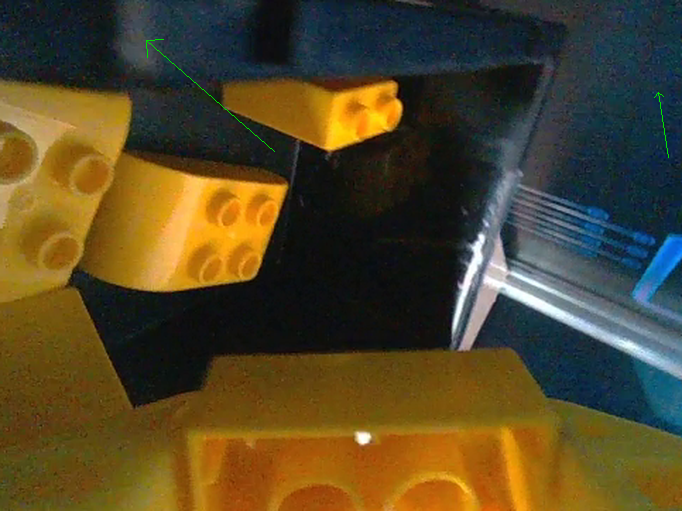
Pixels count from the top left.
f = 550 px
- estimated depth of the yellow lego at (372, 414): 7.6 cm
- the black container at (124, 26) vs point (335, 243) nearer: the black container at (124, 26)
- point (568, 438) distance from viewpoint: 7.5 cm
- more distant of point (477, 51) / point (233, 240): point (233, 240)
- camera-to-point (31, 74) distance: 4.0 cm
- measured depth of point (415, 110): 17.0 cm
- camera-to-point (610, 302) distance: 65.0 cm
